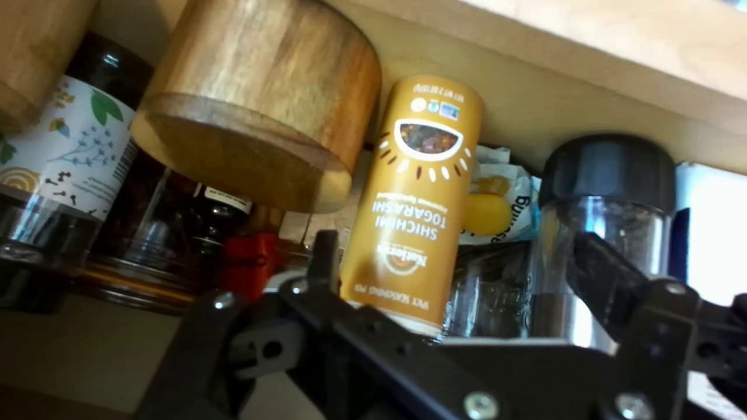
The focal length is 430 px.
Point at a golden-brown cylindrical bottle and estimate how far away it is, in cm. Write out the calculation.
Pixel: (414, 193)
Edge pixels: (364, 190), (465, 212)
Size in pixels = √((465 − 364)² + (212 − 190)²) = 103 px
True size ≈ 4.7 cm
Depth = focal length × true size ÷ size in pixels = 430 × 4.7 ÷ 103 = 19.6 cm
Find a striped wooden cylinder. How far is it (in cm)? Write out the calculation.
Pixel: (262, 87)
Edge pixels: (164, 58), (366, 129)
Size in pixels = √((366 − 164)² + (129 − 58)²) = 214 px
True size ≈ 8.5 cm
Depth = focal length × true size ÷ size in pixels = 430 × 8.5 ÷ 214 = 17.1 cm
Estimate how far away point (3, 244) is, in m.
0.21
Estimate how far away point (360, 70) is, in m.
0.18
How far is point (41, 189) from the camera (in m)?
0.22
